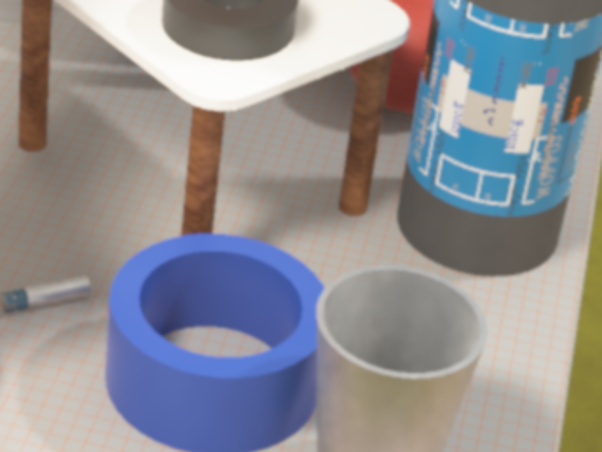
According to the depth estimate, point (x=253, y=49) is 90 cm from the camera.
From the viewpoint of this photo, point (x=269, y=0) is 91 cm away.
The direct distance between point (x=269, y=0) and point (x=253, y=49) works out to 3 cm.
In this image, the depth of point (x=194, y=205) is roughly 92 cm.
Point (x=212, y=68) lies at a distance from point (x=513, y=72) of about 15 cm.
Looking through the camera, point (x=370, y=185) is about 101 cm away.
